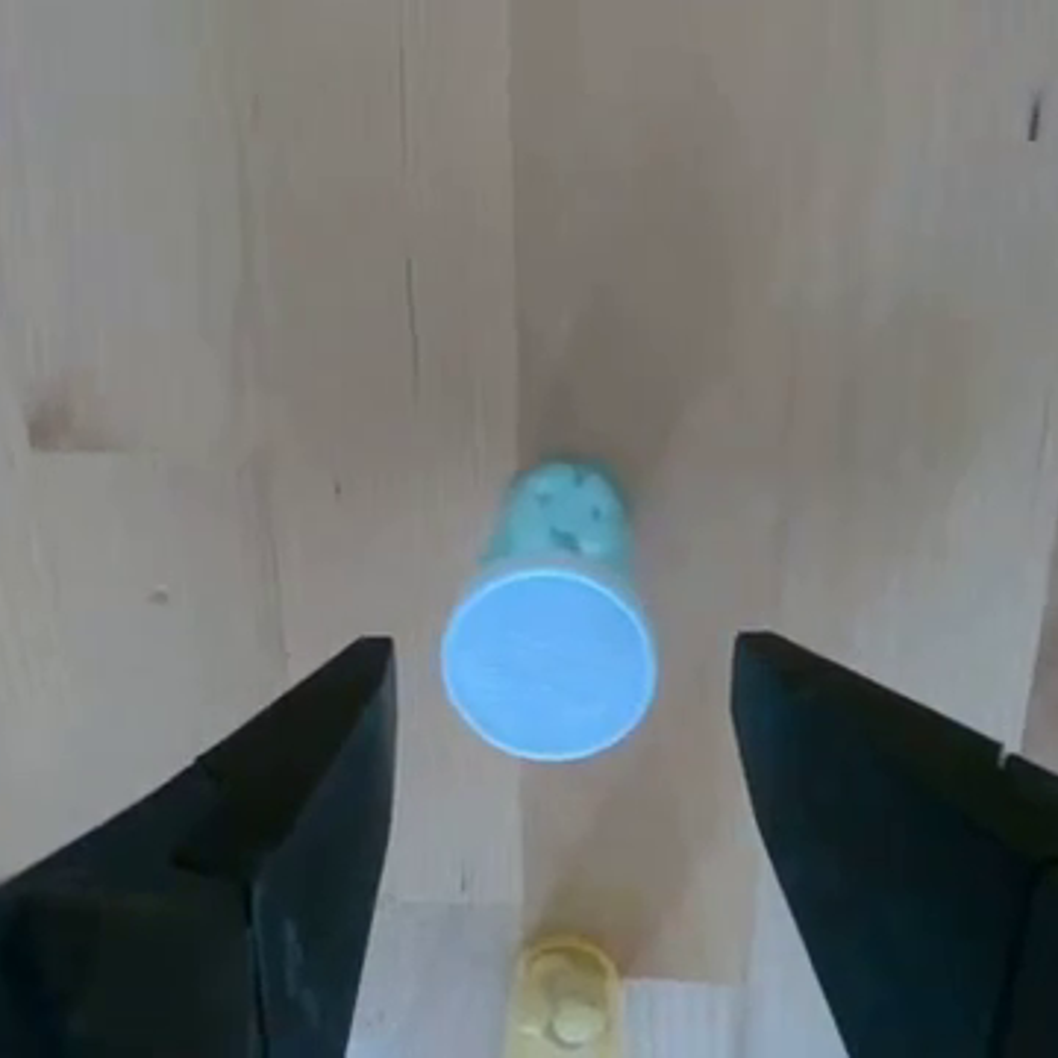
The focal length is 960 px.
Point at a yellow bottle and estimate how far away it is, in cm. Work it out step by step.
Position in the image: (565, 997)
Opposite edges: (512, 994), (621, 994)
Apparent span = 621 - 512 = 109 px
Actual span ≈ 2.3 cm
Distance from the camera = focal length * actual span / apparent span = 960 * 2.3 / 109 = 20.3 cm
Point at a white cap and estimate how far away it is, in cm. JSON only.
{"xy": [545, 659], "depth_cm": 11.6}
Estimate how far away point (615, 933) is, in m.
0.20
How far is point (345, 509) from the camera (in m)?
0.18
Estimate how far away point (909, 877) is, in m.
0.07
